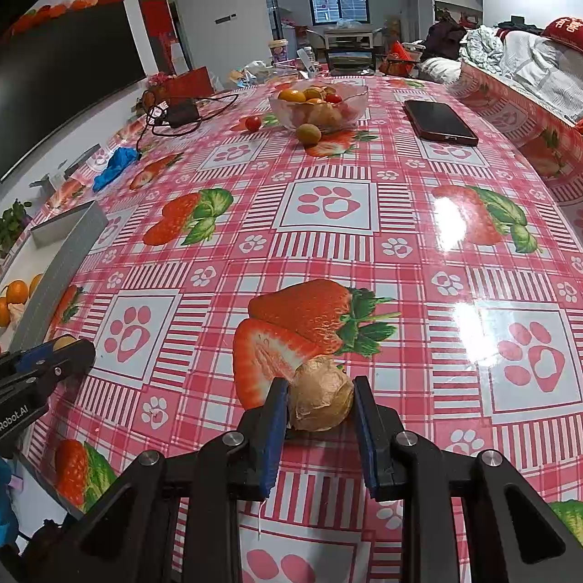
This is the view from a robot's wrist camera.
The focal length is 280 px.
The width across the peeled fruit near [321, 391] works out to 2.4 centimetres.
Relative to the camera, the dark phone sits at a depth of 28.2 centimetres.
